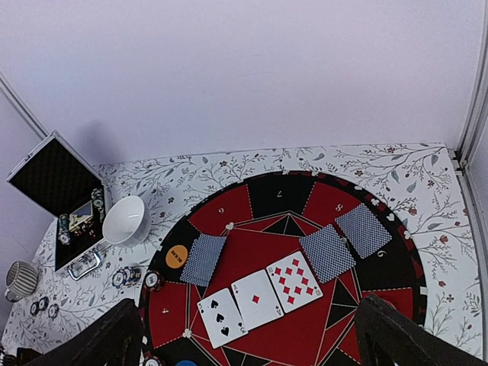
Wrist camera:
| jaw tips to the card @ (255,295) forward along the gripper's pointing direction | 20.2 cm |
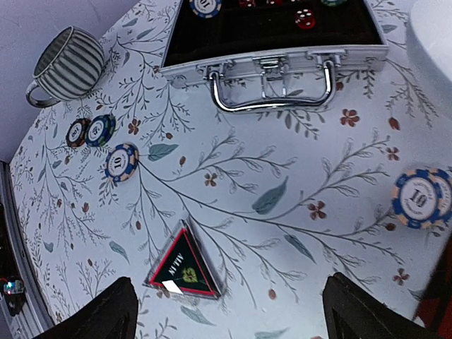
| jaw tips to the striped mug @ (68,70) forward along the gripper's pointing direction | 20.3 cm |
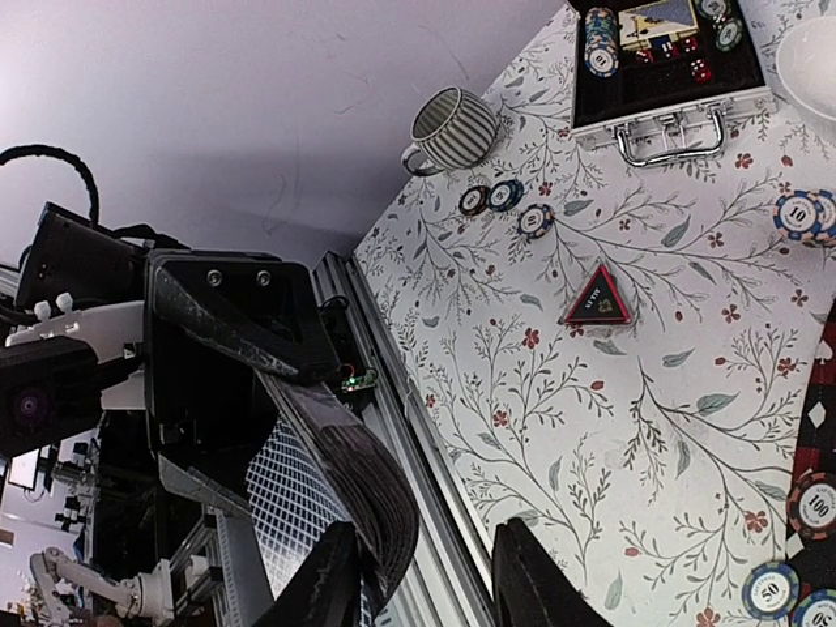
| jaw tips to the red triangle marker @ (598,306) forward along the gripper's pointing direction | 25.5 cm |
